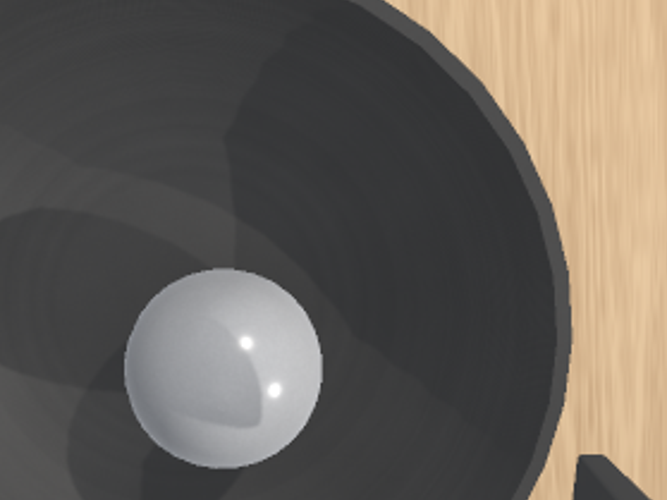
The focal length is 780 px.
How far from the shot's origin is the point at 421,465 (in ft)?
0.595

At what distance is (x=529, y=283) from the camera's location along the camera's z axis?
0.527 ft

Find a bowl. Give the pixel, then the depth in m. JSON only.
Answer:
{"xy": [115, 187], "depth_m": 0.178}

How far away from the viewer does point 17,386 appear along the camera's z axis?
181 millimetres

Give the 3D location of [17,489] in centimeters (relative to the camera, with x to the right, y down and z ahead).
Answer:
(-7.5, 5.7, 17.7)

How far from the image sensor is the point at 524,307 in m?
0.164

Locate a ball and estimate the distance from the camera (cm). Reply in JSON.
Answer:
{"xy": [223, 369], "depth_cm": 14.6}

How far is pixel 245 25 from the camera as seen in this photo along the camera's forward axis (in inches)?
6.08

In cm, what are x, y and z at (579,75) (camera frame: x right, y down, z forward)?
(5.7, -4.1, 19.1)

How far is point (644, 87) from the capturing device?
194 millimetres

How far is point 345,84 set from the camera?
163 mm

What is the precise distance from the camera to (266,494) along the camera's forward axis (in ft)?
0.629
